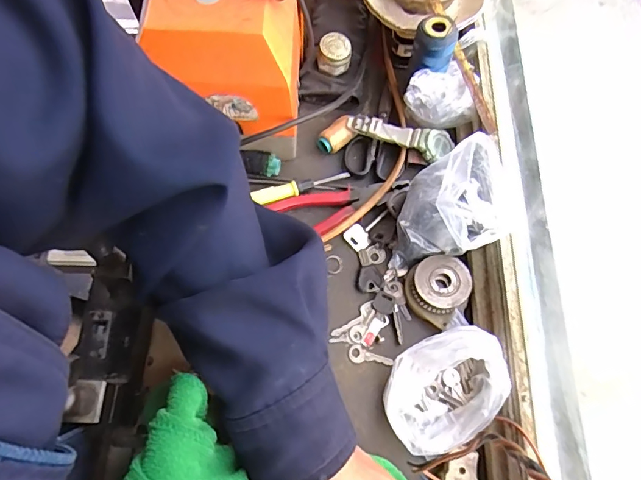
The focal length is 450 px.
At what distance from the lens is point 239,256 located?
0.833ft

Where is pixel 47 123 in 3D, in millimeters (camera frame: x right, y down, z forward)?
(-110, -47, 182)

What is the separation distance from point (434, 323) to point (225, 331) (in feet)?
0.89

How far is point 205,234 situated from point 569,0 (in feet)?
1.44

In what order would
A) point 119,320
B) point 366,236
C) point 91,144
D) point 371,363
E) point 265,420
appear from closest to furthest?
point 91,144
point 265,420
point 119,320
point 371,363
point 366,236

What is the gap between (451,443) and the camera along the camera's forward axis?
0.39 meters

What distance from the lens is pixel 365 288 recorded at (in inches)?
18.53

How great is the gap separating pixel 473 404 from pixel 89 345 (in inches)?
12.60

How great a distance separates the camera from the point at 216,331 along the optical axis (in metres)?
0.24

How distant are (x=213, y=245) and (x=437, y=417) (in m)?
0.28

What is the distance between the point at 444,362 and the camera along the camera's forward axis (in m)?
0.41

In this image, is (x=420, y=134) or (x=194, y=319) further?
(x=420, y=134)

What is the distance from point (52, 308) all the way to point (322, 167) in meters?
0.37

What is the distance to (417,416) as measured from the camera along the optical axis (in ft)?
1.35

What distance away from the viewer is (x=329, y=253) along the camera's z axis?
0.49 metres

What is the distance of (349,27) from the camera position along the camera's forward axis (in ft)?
1.84

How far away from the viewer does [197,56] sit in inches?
15.80

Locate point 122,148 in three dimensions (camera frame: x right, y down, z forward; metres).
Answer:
(-0.088, -0.040, 0.201)

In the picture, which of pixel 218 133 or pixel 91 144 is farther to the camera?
pixel 218 133

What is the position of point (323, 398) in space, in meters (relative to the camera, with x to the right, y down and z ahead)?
(0.002, 0.092, 0.262)

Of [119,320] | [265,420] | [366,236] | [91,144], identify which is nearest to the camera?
[91,144]

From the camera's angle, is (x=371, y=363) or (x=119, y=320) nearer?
(x=119, y=320)

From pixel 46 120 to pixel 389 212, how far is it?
360 millimetres
